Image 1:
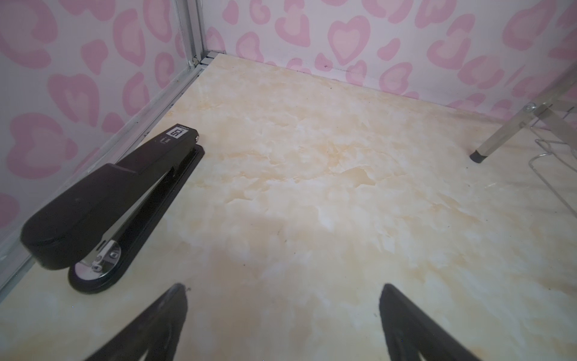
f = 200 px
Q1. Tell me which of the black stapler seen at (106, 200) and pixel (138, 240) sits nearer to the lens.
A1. The black stapler seen at (106, 200).

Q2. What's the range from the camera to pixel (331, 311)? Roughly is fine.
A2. Approx. 6 in.

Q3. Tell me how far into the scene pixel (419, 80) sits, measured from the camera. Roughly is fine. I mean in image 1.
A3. Approx. 16 in.

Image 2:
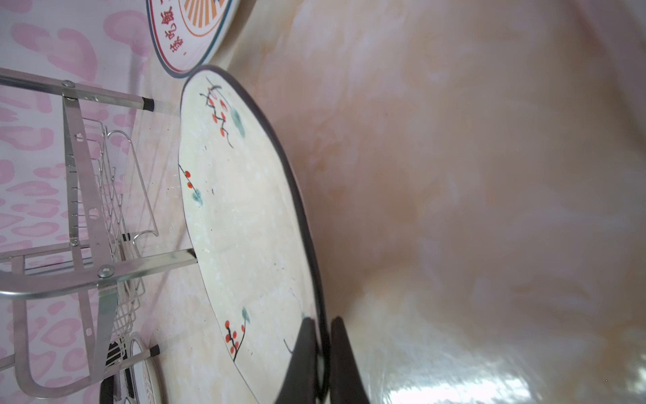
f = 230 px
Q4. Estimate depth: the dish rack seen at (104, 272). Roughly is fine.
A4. Approx. 7 in.

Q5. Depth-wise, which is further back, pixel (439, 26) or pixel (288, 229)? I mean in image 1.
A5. Pixel (439, 26).

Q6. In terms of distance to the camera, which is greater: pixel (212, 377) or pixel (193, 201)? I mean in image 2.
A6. Pixel (212, 377).

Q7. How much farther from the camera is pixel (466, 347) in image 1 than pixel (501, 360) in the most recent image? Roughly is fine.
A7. 3 in.

